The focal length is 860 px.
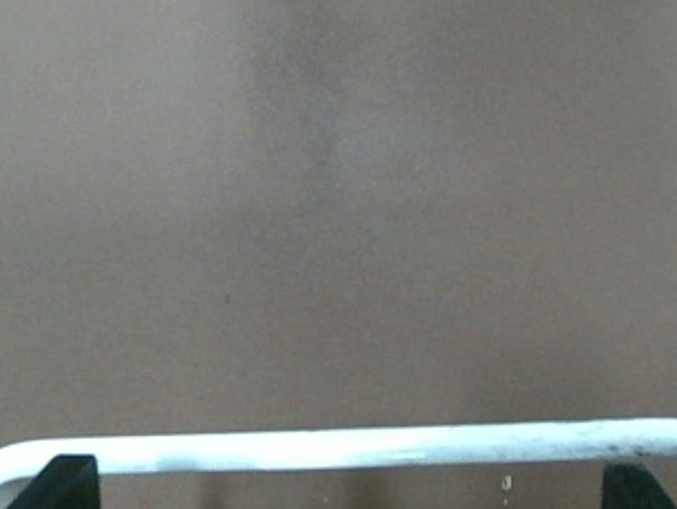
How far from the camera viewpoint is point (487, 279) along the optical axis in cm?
27.1

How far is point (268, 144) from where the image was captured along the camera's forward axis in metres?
0.285

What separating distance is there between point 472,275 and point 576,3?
9.4 cm

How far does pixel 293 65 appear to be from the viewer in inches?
11.16

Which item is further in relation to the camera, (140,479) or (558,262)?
(140,479)

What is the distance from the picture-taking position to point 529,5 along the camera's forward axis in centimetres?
26.9

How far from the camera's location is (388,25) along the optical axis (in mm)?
277

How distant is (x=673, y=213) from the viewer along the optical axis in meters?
0.260

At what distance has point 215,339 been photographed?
288 millimetres

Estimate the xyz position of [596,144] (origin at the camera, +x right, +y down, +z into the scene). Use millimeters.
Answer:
(82, -35, 265)

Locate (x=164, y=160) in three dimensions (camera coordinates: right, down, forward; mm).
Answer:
(-58, -32, 292)

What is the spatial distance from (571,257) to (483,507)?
0.271 ft

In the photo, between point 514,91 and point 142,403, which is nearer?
point 514,91

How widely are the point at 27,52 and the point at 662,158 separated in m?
0.217

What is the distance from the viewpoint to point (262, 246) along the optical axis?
0.285 m

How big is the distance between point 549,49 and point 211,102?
113 mm

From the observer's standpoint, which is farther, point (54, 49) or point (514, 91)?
point (54, 49)

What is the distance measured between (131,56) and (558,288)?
0.162m

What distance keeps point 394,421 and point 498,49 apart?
0.405ft

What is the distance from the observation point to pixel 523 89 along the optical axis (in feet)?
0.883

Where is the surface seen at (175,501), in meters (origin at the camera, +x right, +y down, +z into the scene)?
(-0.052, 0.079, 0.290)
